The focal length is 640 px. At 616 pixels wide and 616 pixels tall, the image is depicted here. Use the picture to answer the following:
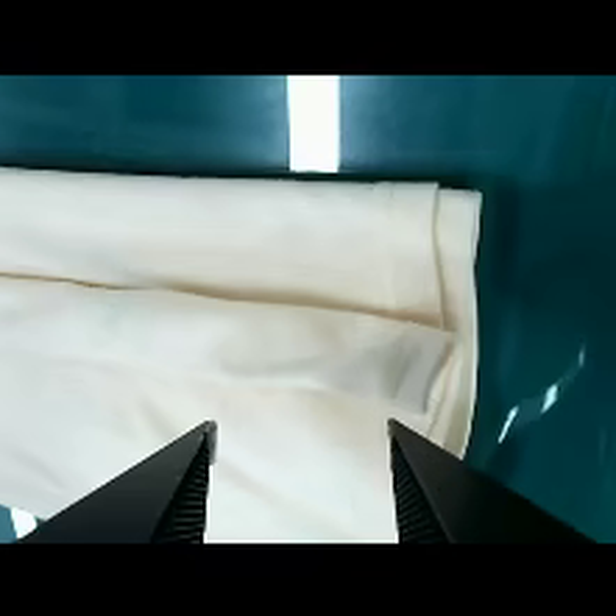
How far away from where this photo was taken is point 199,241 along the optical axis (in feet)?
0.74

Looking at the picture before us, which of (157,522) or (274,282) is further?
(274,282)

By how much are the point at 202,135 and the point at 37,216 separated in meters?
0.08

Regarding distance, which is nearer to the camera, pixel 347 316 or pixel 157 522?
pixel 157 522

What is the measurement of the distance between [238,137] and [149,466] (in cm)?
12.4

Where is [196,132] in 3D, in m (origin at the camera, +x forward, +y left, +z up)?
(0.219, 0.038, 0.060)

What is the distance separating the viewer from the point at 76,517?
4.19 inches

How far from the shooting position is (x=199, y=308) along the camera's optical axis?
0.24m

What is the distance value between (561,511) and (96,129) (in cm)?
21.7

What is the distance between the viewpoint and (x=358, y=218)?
0.671ft

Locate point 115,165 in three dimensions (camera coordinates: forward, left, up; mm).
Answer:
(235, 71, 52)

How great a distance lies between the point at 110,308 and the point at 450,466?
0.16 m

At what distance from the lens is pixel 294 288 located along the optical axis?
22.4cm

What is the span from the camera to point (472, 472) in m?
0.14

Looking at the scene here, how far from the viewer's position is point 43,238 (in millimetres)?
250

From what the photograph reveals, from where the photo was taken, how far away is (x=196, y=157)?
223mm

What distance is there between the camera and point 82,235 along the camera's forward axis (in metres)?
0.24

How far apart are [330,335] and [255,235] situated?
43 millimetres

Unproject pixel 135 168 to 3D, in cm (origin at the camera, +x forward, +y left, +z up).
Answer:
(23.3, 6.3, 5.1)

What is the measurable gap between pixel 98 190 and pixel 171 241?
33 millimetres

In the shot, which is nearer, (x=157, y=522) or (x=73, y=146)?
(x=157, y=522)
